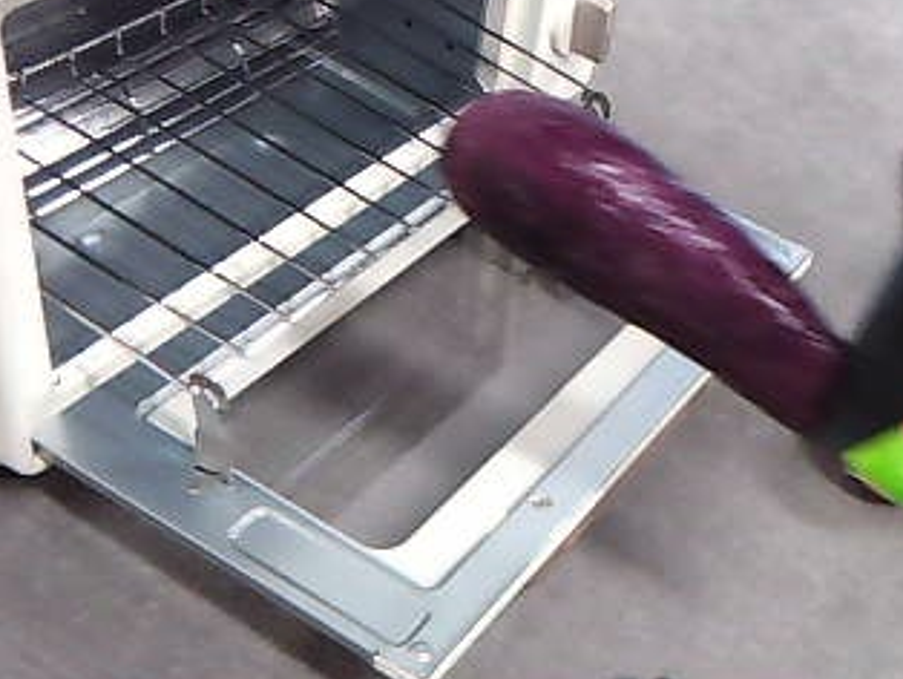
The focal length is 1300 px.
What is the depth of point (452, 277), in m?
0.594
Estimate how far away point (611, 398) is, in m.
0.500
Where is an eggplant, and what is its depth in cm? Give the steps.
Pixel: (544, 174)
Endpoints: (458, 122), (843, 368)
Size in the image = sqrt((843 - 458)^2 + (368 - 122)^2) = 457 px
Actual size: about 13.5 cm
Distance from the camera = focal length * actual size / size in the image = 1300 * 13.5 / 457 = 38.4 cm
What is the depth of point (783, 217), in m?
0.683
